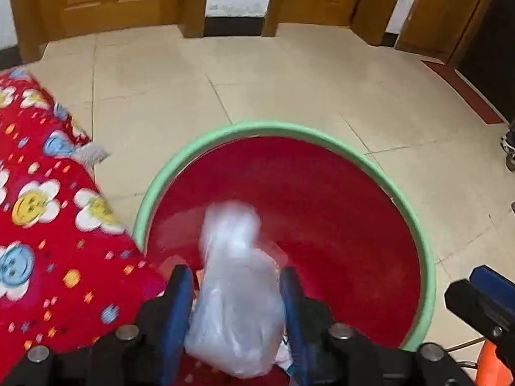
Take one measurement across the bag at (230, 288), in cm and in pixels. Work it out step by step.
Actual size ≈ 2.8 cm
Endpoints: (201, 284), (280, 296)
Size in pixels = √((280 − 201)² + (296 − 284)²) = 80 px
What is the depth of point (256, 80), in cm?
130.2
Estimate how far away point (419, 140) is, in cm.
127.0
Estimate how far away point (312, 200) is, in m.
0.330
